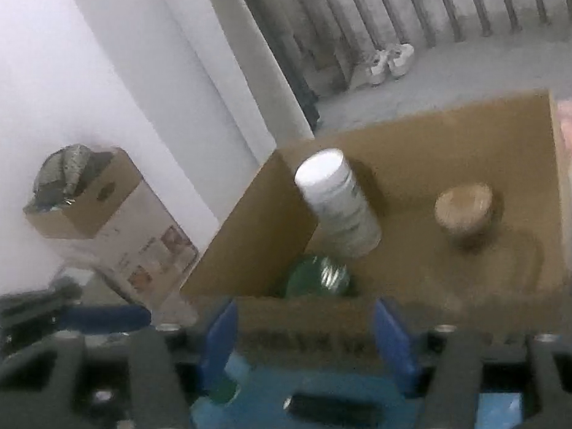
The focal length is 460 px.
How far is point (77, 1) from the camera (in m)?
1.078
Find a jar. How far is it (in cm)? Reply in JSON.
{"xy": [466, 208], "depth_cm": 42.8}
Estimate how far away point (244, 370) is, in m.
0.452
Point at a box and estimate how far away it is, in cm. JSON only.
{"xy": [482, 309], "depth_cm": 26.3}
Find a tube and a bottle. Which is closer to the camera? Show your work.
Tube: pixel (331, 410), depth ≈ 34.8 cm
Bottle: pixel (339, 203), depth ≈ 46.9 cm
Depths: 34.8 < 46.9
Closer to the camera: tube
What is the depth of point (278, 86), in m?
1.473
